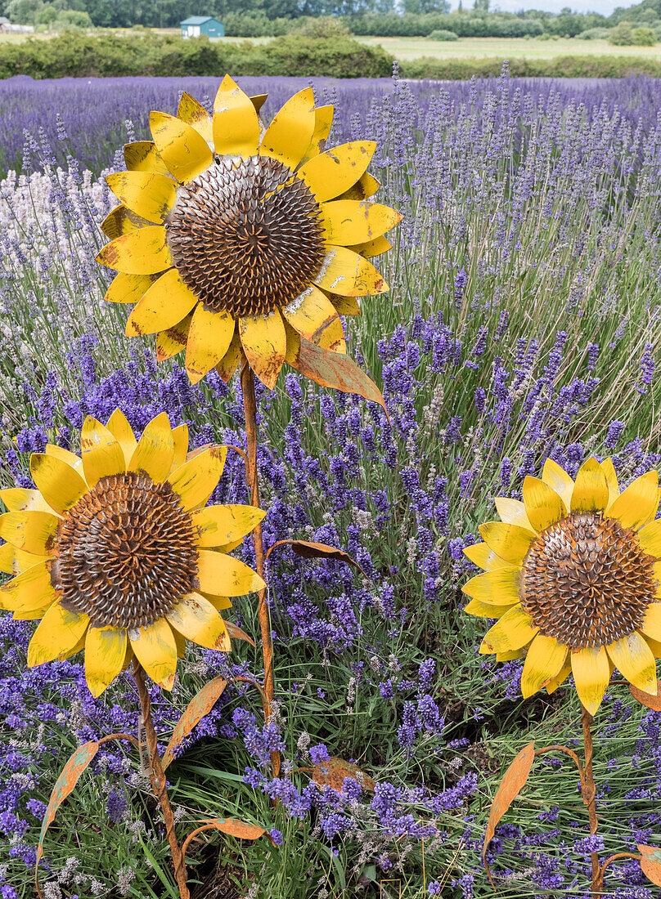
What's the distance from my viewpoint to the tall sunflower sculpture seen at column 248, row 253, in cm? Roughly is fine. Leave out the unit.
92
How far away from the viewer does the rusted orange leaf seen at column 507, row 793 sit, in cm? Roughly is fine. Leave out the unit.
95
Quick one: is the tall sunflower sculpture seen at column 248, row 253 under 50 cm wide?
Yes
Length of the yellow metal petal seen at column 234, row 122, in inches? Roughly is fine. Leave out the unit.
3
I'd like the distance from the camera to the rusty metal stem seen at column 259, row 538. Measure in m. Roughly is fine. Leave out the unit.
1.08
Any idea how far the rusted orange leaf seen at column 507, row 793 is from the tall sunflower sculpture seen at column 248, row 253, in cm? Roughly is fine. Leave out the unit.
60
